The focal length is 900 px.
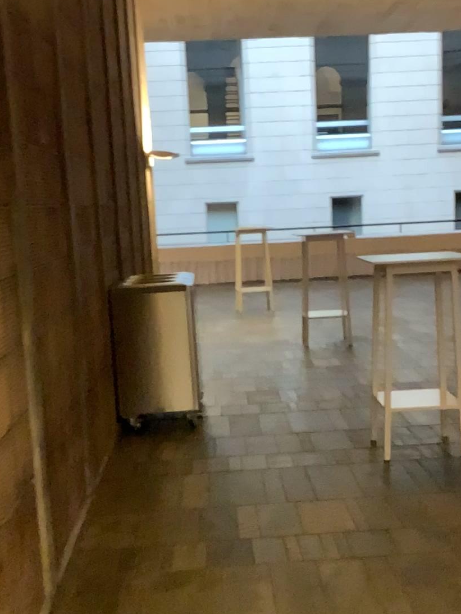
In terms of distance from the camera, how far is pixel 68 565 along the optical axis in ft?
12.9

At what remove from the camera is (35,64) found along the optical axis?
3797 mm

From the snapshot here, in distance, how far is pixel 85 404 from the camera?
483cm

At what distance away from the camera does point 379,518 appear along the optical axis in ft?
14.0

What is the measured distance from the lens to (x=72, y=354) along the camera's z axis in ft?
15.0

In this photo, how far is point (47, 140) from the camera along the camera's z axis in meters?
4.11

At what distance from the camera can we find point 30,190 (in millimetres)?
3649

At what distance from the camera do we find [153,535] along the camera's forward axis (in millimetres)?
4240

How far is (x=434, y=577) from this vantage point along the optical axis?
11.7ft
